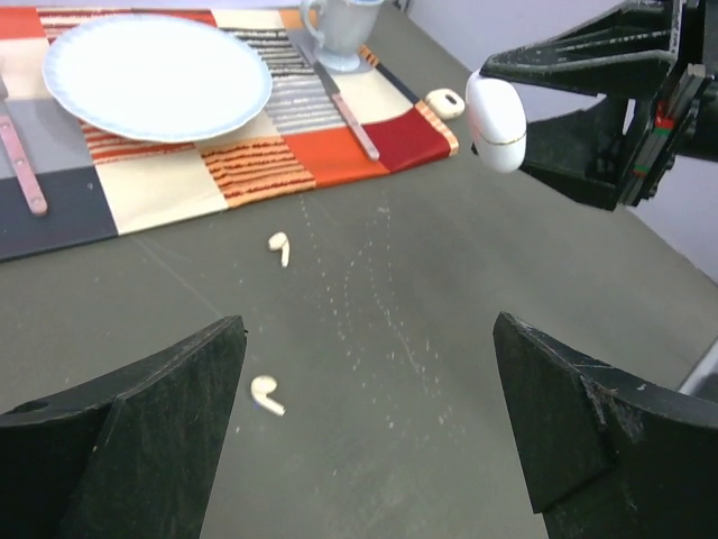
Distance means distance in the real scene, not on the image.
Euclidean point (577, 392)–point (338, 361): 27.0 cm
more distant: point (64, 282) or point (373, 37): Point (373, 37)
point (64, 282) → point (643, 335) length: 53.5 cm
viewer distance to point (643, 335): 45.2 cm
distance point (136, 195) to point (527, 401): 37.8 cm
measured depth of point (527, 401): 11.8 cm
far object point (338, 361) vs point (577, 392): Point (338, 361)
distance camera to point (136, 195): 38.5 cm
